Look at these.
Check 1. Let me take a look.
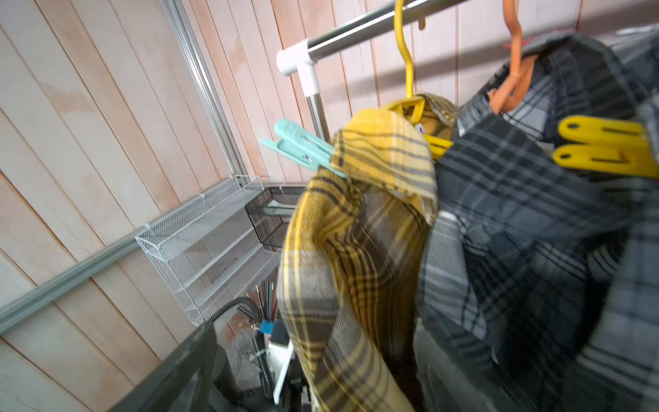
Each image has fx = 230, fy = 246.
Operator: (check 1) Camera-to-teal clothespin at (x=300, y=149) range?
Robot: 0.167 meters from the camera.
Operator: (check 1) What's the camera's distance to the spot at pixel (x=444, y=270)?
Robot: 0.160 meters, roughly.
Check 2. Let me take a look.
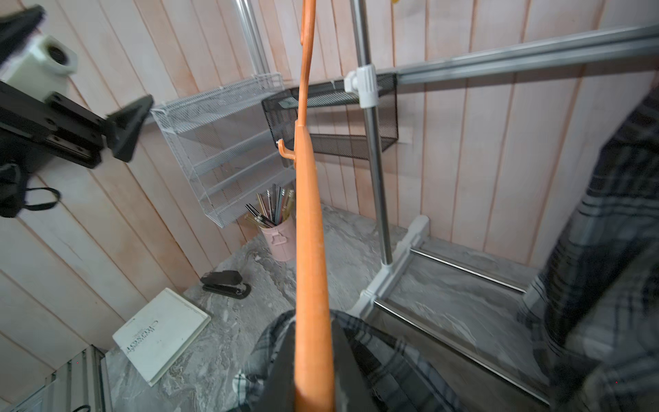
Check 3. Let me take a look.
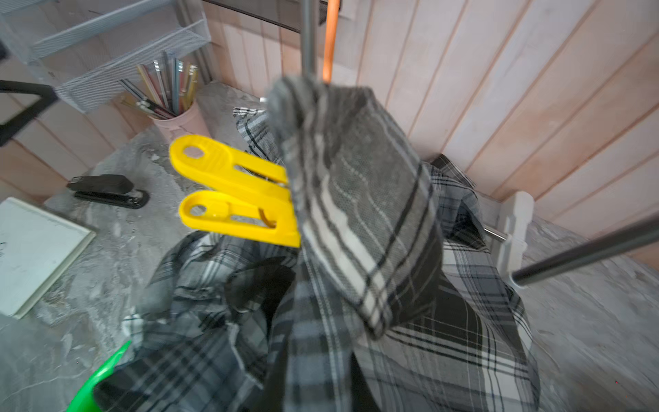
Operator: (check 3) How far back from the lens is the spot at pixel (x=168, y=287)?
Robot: 0.234 meters.
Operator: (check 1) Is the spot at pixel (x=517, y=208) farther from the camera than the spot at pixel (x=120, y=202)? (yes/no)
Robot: no
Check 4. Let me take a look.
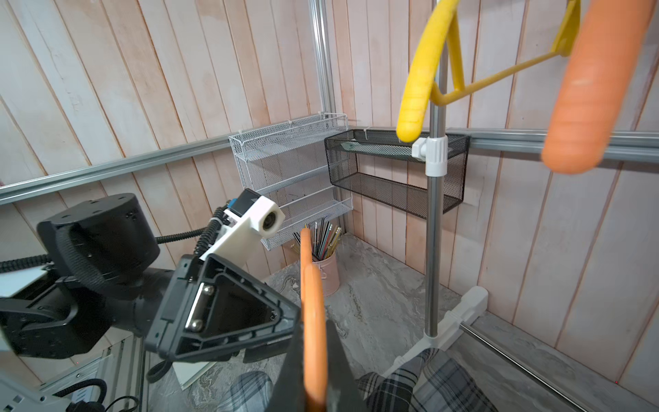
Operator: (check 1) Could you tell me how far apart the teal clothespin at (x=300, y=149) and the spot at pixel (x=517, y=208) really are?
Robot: I'd say 0.152 meters.
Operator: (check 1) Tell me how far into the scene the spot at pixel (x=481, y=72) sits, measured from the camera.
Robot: Its depth is about 0.398 meters.
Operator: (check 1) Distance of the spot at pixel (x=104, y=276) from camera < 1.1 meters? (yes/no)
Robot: yes
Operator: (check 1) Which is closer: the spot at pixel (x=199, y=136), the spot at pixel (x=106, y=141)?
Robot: The spot at pixel (x=106, y=141) sits closer.
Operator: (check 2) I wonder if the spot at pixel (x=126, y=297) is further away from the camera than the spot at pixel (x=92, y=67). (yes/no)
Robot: yes
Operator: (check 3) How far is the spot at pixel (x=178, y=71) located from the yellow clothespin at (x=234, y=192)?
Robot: roughly 0.523 meters
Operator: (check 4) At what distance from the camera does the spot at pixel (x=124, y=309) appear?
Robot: 0.197 meters or so.
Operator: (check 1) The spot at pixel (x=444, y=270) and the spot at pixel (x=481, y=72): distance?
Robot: The distance is about 0.400 meters.
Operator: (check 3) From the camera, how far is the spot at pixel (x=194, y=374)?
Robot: About 0.175 meters from the camera.
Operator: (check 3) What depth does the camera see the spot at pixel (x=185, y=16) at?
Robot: Maybe 0.552 meters.
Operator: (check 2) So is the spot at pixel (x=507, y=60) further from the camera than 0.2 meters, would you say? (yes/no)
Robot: yes
